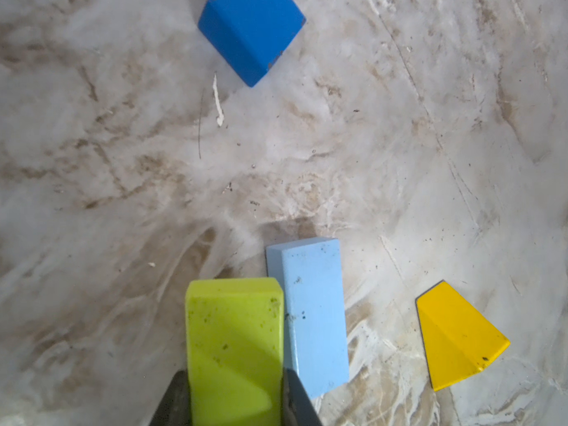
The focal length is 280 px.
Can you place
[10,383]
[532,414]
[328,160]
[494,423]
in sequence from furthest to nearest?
[532,414], [494,423], [328,160], [10,383]

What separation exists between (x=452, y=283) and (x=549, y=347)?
0.15m

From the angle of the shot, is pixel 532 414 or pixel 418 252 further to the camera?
pixel 532 414

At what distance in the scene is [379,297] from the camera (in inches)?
6.26

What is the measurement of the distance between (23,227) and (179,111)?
0.06 m

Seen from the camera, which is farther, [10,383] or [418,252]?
[418,252]

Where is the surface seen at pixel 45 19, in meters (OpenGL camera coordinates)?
(-0.076, 0.057, -0.081)

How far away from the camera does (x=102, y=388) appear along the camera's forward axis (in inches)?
3.36

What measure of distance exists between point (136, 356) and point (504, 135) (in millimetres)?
264

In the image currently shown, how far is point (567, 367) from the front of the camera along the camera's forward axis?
0.29 metres

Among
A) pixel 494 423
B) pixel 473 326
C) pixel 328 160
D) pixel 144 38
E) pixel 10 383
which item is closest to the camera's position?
pixel 10 383

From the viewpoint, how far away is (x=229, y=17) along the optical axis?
100 millimetres

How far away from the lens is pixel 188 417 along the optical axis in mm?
77

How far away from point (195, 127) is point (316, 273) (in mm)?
73

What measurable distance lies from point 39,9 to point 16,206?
58mm

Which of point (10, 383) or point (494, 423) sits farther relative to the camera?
point (494, 423)

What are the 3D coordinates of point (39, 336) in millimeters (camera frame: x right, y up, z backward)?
(-79, -37, -76)

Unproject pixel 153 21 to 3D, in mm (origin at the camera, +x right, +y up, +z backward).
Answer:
(-48, 65, -99)

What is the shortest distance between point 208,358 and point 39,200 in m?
0.07

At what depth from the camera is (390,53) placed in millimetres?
166

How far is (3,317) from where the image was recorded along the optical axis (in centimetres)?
7.1

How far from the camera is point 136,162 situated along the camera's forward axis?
0.09m

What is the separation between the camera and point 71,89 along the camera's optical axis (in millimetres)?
84
